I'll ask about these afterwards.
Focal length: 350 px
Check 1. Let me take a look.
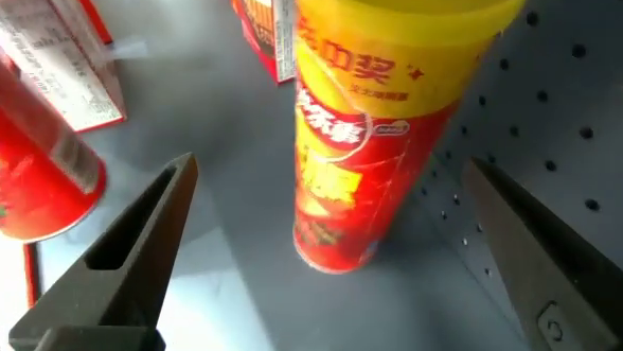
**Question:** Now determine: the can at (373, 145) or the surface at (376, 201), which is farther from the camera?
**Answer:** the surface at (376, 201)

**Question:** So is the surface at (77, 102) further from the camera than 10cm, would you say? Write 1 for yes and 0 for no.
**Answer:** 1

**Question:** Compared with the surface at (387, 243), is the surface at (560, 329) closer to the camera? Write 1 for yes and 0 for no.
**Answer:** 1

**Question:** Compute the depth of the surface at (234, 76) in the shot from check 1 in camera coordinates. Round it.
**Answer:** approximately 38cm

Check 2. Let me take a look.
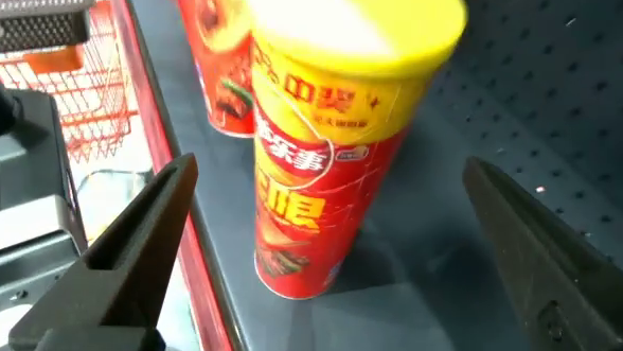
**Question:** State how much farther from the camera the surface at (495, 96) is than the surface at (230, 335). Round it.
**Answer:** approximately 11cm

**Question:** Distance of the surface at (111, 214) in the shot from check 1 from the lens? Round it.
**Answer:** approximately 29cm

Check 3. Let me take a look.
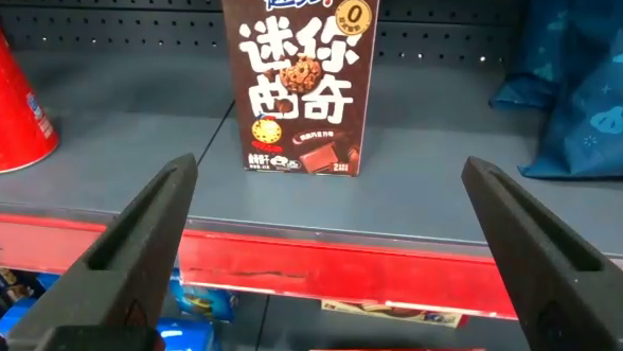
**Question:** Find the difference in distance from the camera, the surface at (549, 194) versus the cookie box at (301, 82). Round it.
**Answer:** approximately 4cm

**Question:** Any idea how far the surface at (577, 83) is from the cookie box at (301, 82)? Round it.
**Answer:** approximately 23cm

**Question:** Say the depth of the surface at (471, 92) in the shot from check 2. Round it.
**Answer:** approximately 37cm

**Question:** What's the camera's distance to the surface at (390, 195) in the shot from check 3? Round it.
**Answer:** approximately 26cm

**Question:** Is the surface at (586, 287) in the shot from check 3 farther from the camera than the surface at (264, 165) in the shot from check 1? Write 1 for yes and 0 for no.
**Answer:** 0

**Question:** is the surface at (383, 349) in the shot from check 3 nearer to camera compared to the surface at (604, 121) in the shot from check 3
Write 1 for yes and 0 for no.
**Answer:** 0

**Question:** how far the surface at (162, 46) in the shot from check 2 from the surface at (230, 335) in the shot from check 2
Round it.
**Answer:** approximately 33cm

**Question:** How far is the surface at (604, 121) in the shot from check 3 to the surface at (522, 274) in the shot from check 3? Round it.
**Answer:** approximately 24cm

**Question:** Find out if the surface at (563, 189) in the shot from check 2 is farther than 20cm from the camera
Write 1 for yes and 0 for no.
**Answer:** 1

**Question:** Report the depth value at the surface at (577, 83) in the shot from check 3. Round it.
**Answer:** approximately 28cm

